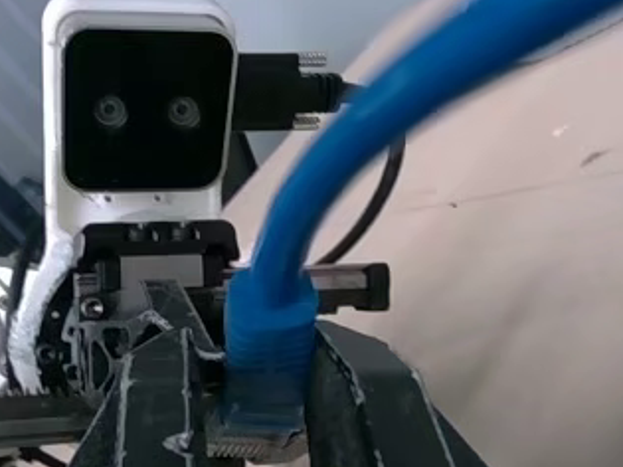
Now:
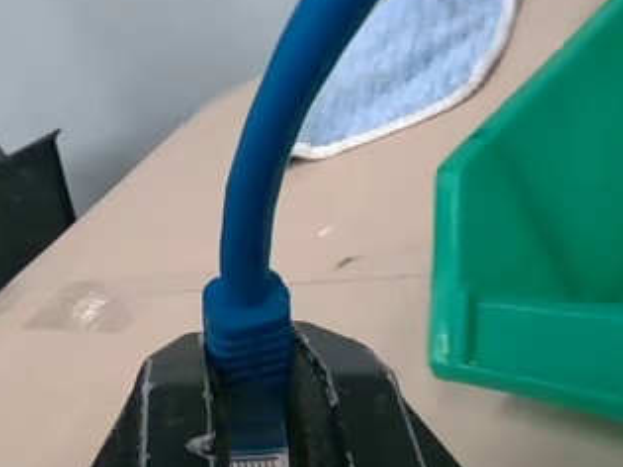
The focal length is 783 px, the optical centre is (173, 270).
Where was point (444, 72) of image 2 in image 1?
out of view
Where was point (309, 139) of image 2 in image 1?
hidden
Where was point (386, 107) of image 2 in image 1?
out of view
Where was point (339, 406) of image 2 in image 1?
on the gripper
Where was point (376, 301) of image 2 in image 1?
out of view
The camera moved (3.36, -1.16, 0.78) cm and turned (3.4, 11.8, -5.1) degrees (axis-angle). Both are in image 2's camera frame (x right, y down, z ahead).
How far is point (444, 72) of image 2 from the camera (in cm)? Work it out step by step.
Match in image 1: out of view, so can't triangulate
Depth ≈ 49.0 cm
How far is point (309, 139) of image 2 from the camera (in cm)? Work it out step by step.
Match in image 1: hidden, so can't triangulate
Depth ≈ 55.3 cm
